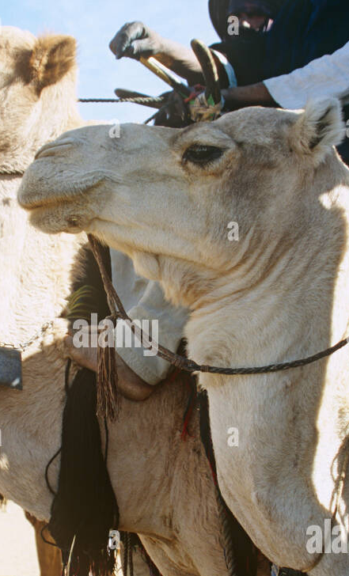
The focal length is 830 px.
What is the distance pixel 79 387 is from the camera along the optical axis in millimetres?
2982

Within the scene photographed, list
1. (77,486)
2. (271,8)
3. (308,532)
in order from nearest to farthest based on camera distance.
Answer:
(308,532) < (77,486) < (271,8)

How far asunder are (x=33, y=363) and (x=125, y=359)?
36cm

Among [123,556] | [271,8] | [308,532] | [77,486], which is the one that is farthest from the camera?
[271,8]

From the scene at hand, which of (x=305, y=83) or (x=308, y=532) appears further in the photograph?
(x=305, y=83)

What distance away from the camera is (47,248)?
326 centimetres

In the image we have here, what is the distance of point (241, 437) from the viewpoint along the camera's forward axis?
7.24 feet

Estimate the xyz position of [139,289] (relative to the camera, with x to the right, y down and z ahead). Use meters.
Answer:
(-0.14, 0.01, 3.45)

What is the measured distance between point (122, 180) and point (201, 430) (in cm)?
95

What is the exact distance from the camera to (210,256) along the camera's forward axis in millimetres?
2336

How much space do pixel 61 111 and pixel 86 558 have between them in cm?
182

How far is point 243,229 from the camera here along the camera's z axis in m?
2.33

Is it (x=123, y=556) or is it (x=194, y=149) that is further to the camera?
(x=123, y=556)

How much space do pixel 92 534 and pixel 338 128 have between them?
5.05 ft

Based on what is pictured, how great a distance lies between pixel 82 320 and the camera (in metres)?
3.21

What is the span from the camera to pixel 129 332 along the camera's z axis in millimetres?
2966

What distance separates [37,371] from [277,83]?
137cm

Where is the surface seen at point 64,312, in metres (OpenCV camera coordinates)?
(-0.43, 0.10, 3.25)

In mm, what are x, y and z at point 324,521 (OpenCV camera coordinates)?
(390, 608, 2149)

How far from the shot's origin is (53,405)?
2.97 m

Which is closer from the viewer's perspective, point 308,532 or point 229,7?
point 308,532

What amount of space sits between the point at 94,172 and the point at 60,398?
95cm

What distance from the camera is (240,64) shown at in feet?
13.8
